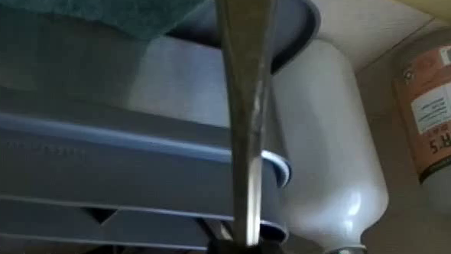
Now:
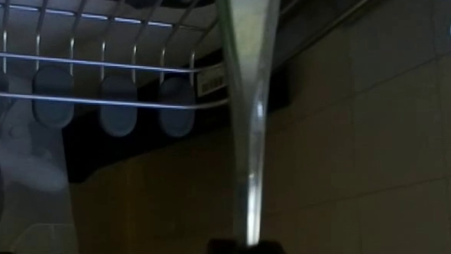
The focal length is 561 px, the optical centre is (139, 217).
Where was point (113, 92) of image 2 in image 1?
out of view
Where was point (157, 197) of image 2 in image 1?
out of view
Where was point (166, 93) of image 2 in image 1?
out of view
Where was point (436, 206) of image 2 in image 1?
out of view
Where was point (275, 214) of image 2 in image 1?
out of view
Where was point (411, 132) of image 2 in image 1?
out of view
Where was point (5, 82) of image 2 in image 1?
out of view
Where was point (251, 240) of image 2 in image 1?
on the gripper
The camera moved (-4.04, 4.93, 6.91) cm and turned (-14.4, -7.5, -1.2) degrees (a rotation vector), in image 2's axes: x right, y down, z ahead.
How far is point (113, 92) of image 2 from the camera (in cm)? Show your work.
Match in image 1: out of view, so can't triangulate
Estimated depth ≈ 52.6 cm
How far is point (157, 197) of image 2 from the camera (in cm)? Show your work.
Match in image 1: out of view, so can't triangulate
Estimated depth ≈ 107.7 cm
